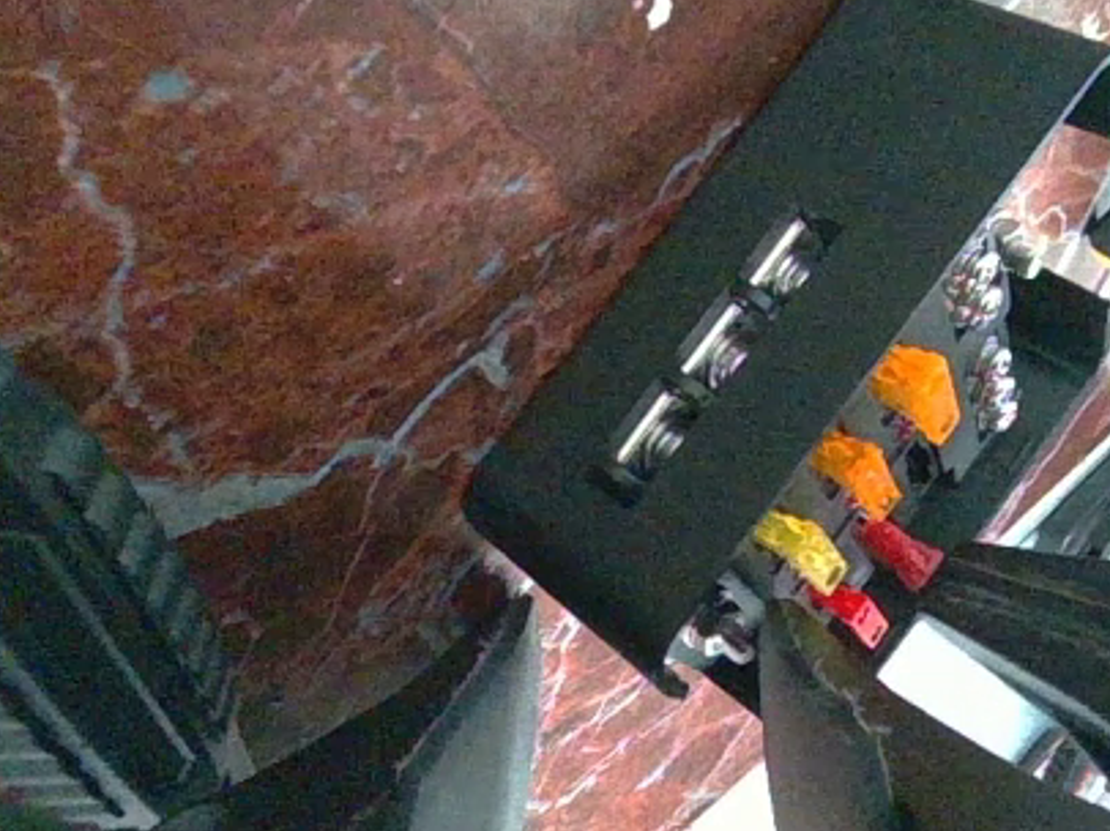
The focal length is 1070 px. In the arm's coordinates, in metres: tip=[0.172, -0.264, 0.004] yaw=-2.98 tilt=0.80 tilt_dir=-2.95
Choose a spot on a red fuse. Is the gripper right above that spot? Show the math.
Red fuse: pixel (887, 542)
Spot straight below the gripper: (566, 574)
Offset right in the image ≈ 0.037 m
Offset up in the image ≈ -0.001 m
Image right, in the arm's axes = (cos(yaw), sin(yaw)) = (cos(-2.98), sin(-2.98)) = (-0.987, -0.161)
Image up, in the arm's axes = (-sin(yaw), cos(yaw)) = (0.161, -0.987)
Move = offset right · image right + offset up · image up = 0.037 · (-0.987, -0.161) + (-0.001) · (0.161, -0.987) = (-0.037, -0.005) m
Target = tip + move = (0.172, -0.264) + (-0.037, -0.005) = (0.135, -0.269) m
Distance to move = √((-0.037)² + (-0.005)²) = 0.037 m
Lined up (within 0.02 m)? 0.037 ≥ 0.02, so no
